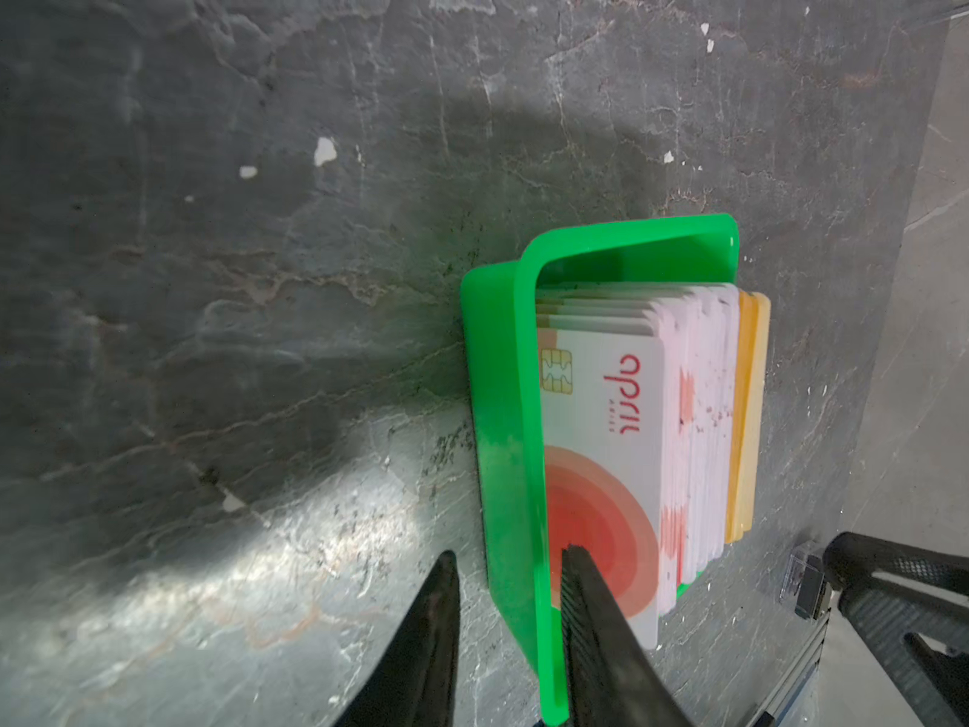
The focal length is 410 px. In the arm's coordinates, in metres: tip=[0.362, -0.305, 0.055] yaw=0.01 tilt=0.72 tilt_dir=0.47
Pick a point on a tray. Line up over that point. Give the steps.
Tray: pixel (500, 409)
Where the gripper would land: (428, 501)
Gap right in the image: about 0.007 m
Gap up in the image: about 0.033 m
Image right, in the arm's axes = (cos(yaw), sin(yaw)) = (cos(0.01), sin(0.01)) = (1.000, 0.010)
Image up, in the arm's axes = (-sin(yaw), cos(yaw)) = (-0.010, 1.000)
Move = gap right * image right + gap up * image up = 0.007 * (1.000, 0.010) + 0.033 * (-0.010, 1.000) = (0.007, 0.033) m
Goal = tip + move = (0.362, -0.305) + (0.007, 0.033) = (0.369, -0.272) m
Length of the move = sqrt(0.007^2 + 0.033^2) = 0.034 m
Already lined up (within 0.02 m)? 0.034 >= 0.02, so no
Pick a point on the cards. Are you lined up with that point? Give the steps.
Cards: pixel (613, 403)
Where the gripper would land: (428, 501)
Gap right in the image: about 0.027 m
Gap up in the image: about 0.036 m
Image right, in the arm's axes = (cos(yaw), sin(yaw)) = (cos(0.01), sin(0.01)) = (1.000, 0.010)
Image up, in the arm's axes = (-sin(yaw), cos(yaw)) = (-0.010, 1.000)
Move = gap right * image right + gap up * image up = 0.027 * (1.000, 0.010) + 0.036 * (-0.010, 1.000) = (0.027, 0.036) m
Goal = tip + move = (0.362, -0.305) + (0.027, 0.036) = (0.389, -0.269) m
Length of the move = sqrt(0.027^2 + 0.036^2) = 0.045 m
Lined up (within 0.02 m)? 0.045 >= 0.02, so no
